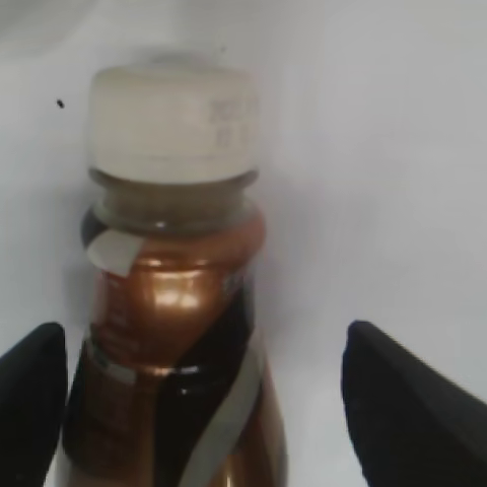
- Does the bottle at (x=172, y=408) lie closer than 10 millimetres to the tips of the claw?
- nope
